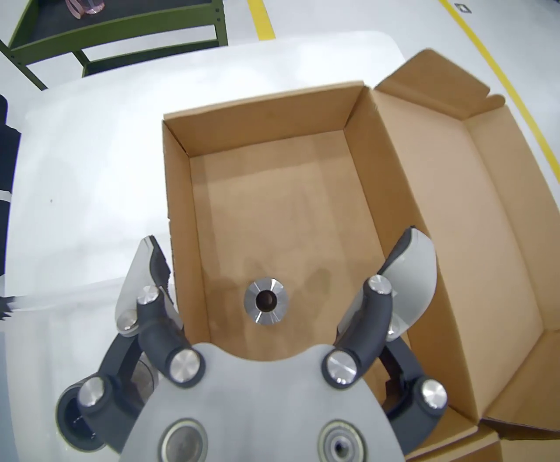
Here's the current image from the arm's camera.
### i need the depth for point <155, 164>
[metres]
Around 0.260 m.

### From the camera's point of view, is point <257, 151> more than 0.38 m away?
No.

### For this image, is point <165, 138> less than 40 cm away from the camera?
Yes.

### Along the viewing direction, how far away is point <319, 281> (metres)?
Around 0.220 m.

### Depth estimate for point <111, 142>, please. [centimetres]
Around 26.9 cm.

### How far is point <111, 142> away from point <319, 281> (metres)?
Around 0.315 m.

